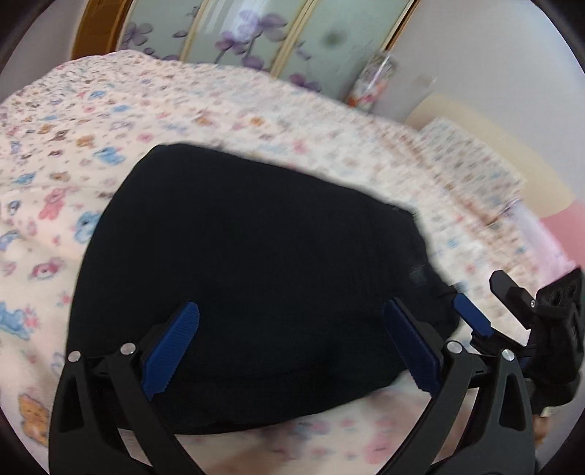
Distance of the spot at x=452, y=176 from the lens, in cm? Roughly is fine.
85 centimetres
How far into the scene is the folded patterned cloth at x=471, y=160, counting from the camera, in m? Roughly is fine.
0.78 metres
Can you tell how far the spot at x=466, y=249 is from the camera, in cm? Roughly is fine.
44 centimetres
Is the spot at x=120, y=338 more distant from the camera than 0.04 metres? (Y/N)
Y
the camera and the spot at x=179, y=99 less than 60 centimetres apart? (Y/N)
Y
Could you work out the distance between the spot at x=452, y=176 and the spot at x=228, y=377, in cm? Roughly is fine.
116 centimetres
